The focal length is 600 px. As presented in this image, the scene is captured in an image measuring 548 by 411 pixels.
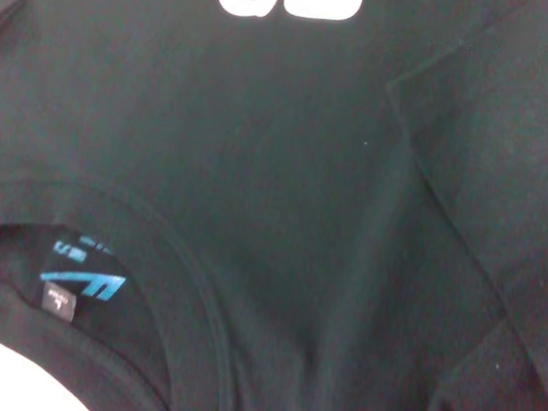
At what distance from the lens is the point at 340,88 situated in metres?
0.241

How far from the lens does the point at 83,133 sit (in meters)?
0.285

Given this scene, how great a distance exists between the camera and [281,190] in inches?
9.51

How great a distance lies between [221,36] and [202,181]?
6.6 centimetres

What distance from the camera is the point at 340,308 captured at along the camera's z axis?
0.223 metres

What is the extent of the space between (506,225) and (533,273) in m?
0.018

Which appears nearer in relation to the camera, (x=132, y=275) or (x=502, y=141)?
(x=502, y=141)

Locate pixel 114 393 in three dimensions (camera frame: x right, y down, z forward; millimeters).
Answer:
(-64, 76, 248)

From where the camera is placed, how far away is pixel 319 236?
23.2 centimetres

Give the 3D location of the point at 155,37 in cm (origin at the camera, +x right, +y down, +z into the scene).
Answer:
(-5.5, -7.8, 28.1)

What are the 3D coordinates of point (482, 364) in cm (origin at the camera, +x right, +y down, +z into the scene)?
(7.0, 5.3, 20.2)

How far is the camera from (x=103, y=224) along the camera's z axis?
0.883 feet

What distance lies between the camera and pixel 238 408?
22.9cm

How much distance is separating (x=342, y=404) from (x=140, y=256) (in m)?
0.104

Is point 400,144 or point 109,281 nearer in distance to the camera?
point 400,144

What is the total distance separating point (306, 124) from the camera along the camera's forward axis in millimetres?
243

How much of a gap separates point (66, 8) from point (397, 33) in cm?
17.0

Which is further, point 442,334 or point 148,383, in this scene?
point 148,383

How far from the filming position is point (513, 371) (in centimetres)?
19.8

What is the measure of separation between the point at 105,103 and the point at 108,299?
91 millimetres
